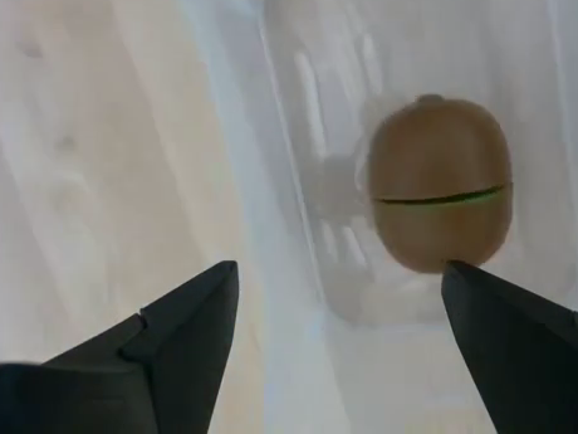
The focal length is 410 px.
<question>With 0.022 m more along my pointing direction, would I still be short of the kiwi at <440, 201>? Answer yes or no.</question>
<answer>Yes.</answer>
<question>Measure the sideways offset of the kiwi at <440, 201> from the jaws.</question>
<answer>The arm's lateral step to align the jaws with the kiwi at <440, 201> is 0.035 m to the right.</answer>
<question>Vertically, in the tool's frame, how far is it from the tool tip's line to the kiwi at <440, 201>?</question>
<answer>Relative to where the jaws point in the wrist view, the kiwi at <440, 201> is 0.011 m up.</answer>
